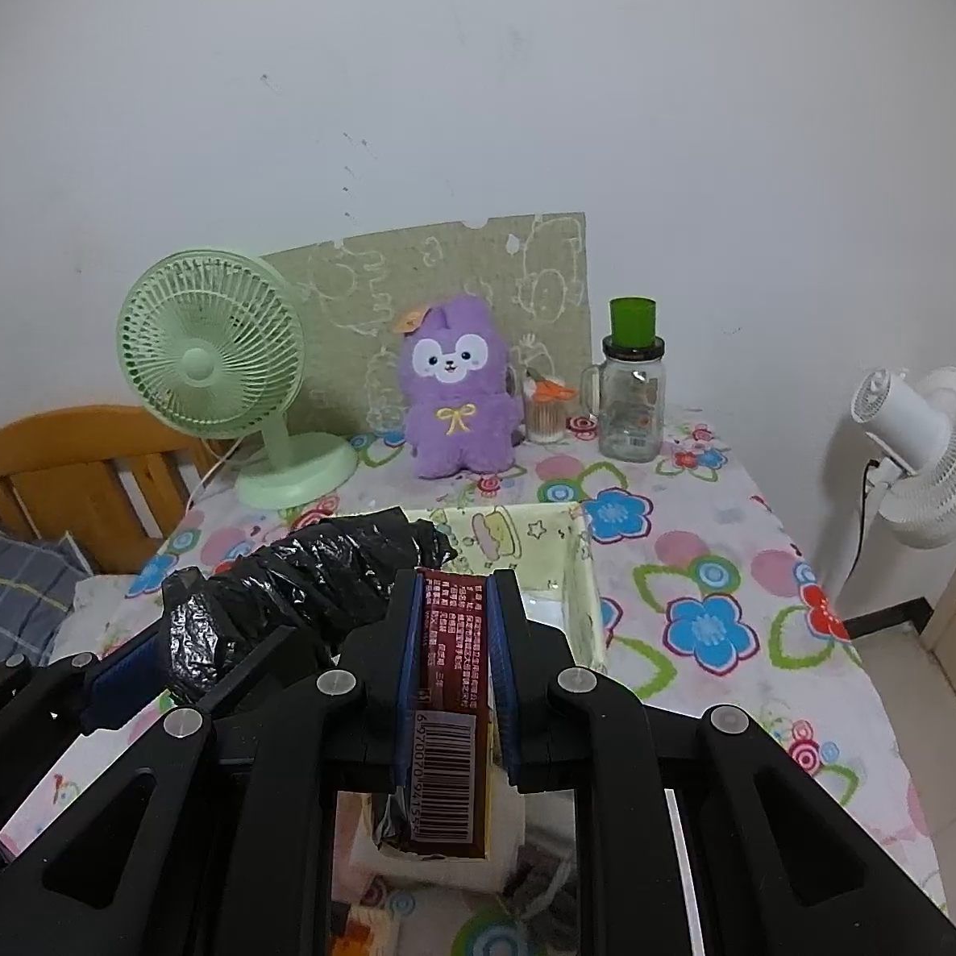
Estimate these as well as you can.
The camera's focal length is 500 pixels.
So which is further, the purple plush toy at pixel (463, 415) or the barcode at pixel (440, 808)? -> The purple plush toy is the more distant one.
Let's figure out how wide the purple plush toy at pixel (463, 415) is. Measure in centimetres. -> Approximately 12.3 centimetres.
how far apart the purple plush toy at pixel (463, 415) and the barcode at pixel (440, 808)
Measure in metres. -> The distance is about 0.496 metres.
